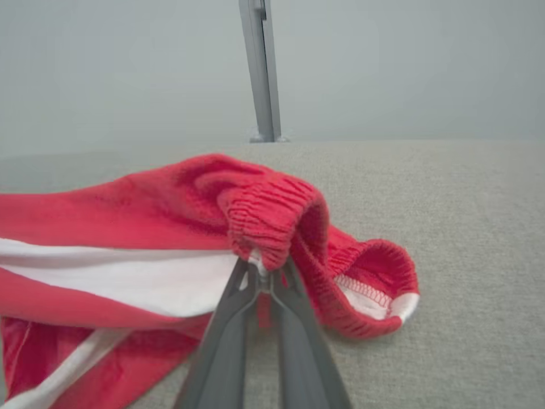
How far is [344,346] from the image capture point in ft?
0.463

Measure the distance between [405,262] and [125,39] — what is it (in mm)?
731

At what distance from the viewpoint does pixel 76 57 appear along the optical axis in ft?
2.167

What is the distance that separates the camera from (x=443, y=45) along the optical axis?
519 millimetres

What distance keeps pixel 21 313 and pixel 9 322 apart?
0.053 metres

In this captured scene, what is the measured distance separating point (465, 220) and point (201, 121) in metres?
0.635

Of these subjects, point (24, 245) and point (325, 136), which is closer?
point (24, 245)

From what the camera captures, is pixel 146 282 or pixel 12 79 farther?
pixel 12 79

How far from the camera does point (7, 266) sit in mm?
132

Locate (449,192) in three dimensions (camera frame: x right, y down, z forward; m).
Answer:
(0.148, -0.010, 0.242)

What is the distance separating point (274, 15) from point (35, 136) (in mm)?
803

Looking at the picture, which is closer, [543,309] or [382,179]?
[543,309]

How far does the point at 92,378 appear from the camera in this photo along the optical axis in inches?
5.30

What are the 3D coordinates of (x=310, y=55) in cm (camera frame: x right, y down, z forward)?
(7.2, -29.0, 57.1)

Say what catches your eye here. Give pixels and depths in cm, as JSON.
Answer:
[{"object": "ribbed elastic waistband", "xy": [271, 213], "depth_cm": 9.6}]

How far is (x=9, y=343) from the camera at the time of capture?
143 mm

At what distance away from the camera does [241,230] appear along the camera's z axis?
9.7 centimetres

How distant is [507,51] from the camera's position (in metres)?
0.504
